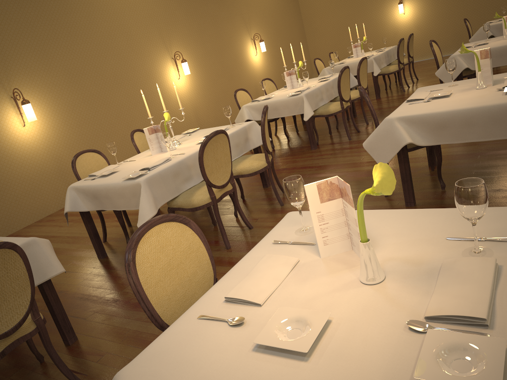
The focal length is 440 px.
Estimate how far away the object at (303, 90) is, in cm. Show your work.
Edges: (294, 92), (310, 87)
Physical size ≈ 23.9 cm
Size in pixels = √((310 − 294)² + (92 − 87)²) = 17 px
Depth = focal length × physical size ÷ size in pixels = 440 × 23.9 ÷ 17 = 618.6 cm
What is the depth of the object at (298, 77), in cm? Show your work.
Edges: (298, 61), (302, 86)
Physical size ≈ 37.1 cm
Size in pixels = √((302 − 298)² + (86 − 61)²) = 25 px
Depth = focal length × physical size ÷ size in pixels = 440 × 37.1 ÷ 25 = 653.0 cm
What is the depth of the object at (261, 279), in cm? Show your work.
Edges: (225, 299), (298, 259)
Physical size ≈ 28.0 cm
Size in pixels = √((298 − 225)² + (299 − 259)²) = 83 px
Depth = focal length × physical size ÷ size in pixels = 440 × 28.0 ÷ 83 = 148.4 cm
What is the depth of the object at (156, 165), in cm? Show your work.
Edges: (140, 170), (171, 157)
Physical size ≈ 29.2 cm
Size in pixels = √((171 − 140)² + (170 − 157)²) = 34 px
Depth = focal length × physical size ÷ size in pixels = 440 × 29.2 ÷ 34 = 377.9 cm
